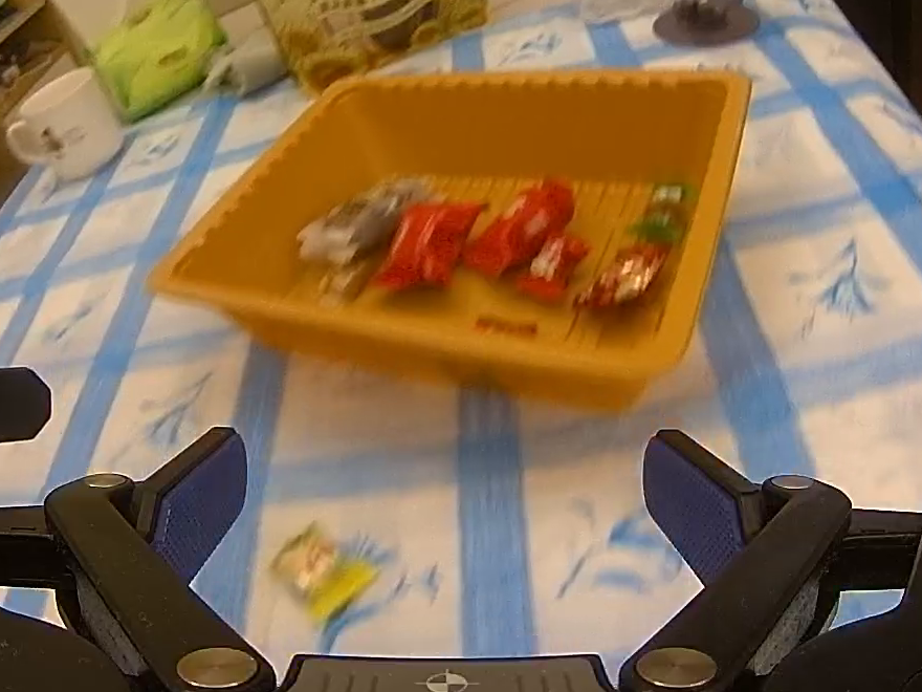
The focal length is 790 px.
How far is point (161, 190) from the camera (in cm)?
61.2
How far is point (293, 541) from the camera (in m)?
0.308
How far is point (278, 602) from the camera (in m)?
0.296
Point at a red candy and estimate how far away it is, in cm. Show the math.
Position in the image: (433, 231)
Opposite edges: (398, 229), (458, 258)
Size in pixels = sqrt((458 - 398)^2 + (258 - 229)^2) = 67 px
Actual size: about 3.6 cm
Distance = focal length * actual size / size in pixels = 790 * 3.6 / 67 = 42.4 cm
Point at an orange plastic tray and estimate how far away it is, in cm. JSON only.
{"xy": [485, 136], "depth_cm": 47.5}
